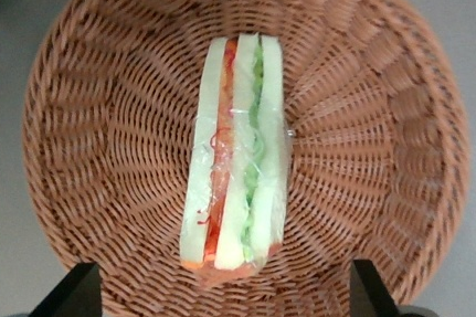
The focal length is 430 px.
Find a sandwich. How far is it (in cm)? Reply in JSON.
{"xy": [235, 193], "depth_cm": 21.8}
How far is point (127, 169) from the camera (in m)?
0.33
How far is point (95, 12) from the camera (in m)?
0.27
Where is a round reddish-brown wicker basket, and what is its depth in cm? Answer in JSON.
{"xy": [378, 182], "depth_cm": 31.1}
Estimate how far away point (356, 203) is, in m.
0.31
